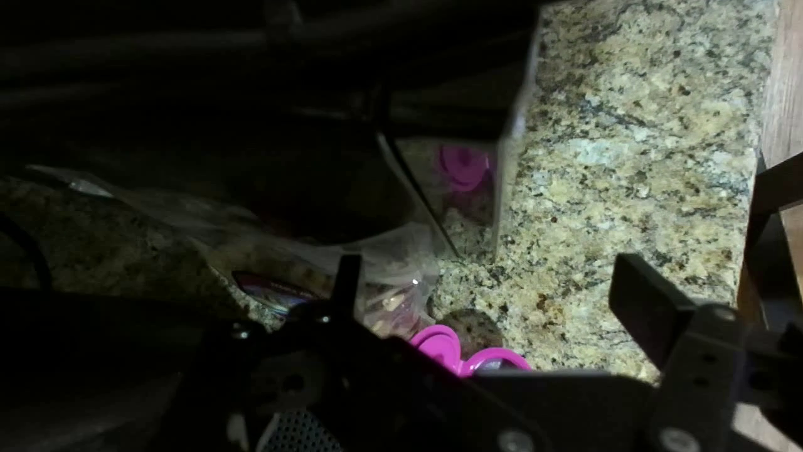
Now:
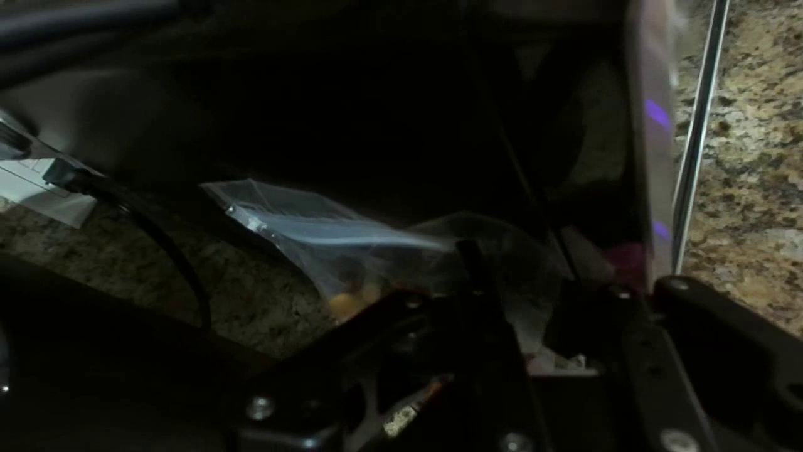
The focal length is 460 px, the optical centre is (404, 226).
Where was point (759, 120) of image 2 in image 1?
[569, 44]
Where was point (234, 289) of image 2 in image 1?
[67, 229]
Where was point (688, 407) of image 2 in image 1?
on the gripper
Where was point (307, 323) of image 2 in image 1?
[168, 257]
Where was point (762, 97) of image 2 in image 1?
[572, 22]
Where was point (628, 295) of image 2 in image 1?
on the gripper
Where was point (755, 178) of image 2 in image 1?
[565, 97]
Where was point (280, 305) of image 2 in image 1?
[131, 242]
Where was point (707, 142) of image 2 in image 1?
hidden
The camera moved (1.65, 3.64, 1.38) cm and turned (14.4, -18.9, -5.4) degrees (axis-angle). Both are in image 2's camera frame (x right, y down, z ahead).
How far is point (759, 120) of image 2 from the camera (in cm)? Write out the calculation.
In image 1: (569, 44)
Lens distortion: small
Corrected for the turn = (569, 44) rotated by (-14.4, 18.9, 5.4) degrees = (766, 172)
Shift in y = 172 - 120 = 52 px
Pixels from centre = 172 - 226 = -54 px
Depth = (focal length × move down - pixels from centre × move ahead) / shift = (460 × 3.64 - (-54) × 1.38) / 52 = (1674.4 - (-74.52)) / 52 = 1748.92 / 52 = 33.6 cm
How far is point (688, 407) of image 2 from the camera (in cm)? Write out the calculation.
In image 1: it moves with the camera, so can't triangulate
Depth ≈ 7.5 cm
